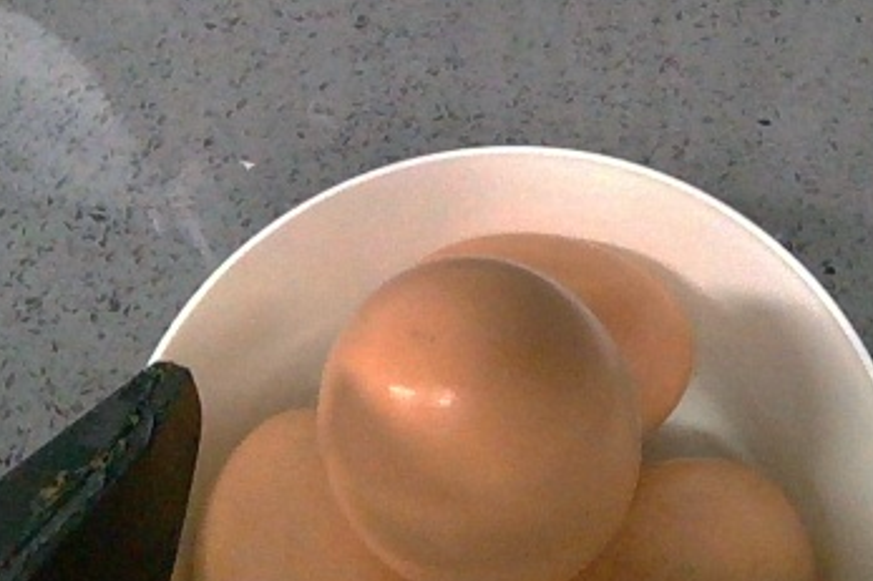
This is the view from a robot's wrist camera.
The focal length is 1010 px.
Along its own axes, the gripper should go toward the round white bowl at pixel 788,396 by 3.9 cm to the right and 4.6 cm down.
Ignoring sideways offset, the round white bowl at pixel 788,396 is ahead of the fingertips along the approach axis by 5.0 cm.
